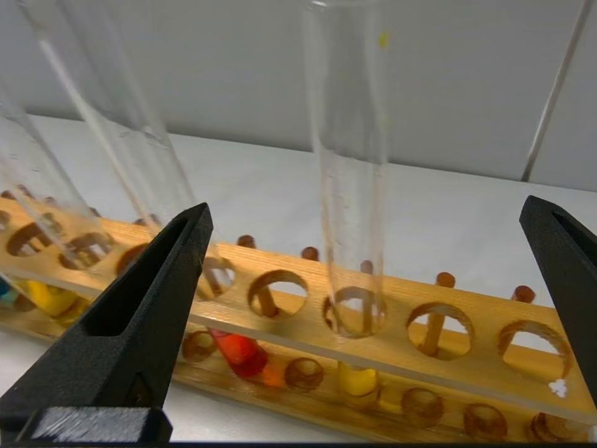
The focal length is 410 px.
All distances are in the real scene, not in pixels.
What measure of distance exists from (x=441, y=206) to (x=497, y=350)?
18.5 centimetres

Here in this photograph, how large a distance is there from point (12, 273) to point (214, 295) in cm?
9.6

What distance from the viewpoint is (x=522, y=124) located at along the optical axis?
0.901ft

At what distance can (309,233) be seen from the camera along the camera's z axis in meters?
0.293

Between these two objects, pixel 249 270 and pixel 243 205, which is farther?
pixel 243 205

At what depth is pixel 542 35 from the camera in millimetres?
232

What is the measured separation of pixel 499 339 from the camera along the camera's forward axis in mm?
128

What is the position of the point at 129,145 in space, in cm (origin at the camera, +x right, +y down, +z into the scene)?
(-4.5, -2.1, 11.3)

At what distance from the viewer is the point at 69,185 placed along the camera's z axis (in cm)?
15.8

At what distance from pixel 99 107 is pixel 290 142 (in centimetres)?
27.4

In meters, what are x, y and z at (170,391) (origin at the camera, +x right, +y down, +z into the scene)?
(-0.068, 0.090, 0.223)

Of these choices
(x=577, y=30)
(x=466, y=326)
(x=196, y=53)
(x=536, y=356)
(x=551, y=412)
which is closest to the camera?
(x=551, y=412)

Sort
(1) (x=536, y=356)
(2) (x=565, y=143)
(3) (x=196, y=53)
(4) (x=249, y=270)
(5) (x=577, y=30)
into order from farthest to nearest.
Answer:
(3) (x=196, y=53) → (2) (x=565, y=143) → (5) (x=577, y=30) → (1) (x=536, y=356) → (4) (x=249, y=270)

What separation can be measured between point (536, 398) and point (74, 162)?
417 mm

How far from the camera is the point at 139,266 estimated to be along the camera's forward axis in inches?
3.92

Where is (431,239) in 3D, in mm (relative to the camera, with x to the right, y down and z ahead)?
(92, 11, 274)

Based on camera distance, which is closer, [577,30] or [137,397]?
[137,397]

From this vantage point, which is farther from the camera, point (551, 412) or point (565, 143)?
point (565, 143)

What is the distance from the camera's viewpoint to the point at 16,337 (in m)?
0.262

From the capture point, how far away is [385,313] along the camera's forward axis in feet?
0.463

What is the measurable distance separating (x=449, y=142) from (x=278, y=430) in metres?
0.236

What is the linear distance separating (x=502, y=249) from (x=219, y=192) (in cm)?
22.0

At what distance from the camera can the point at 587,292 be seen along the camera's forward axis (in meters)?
0.085
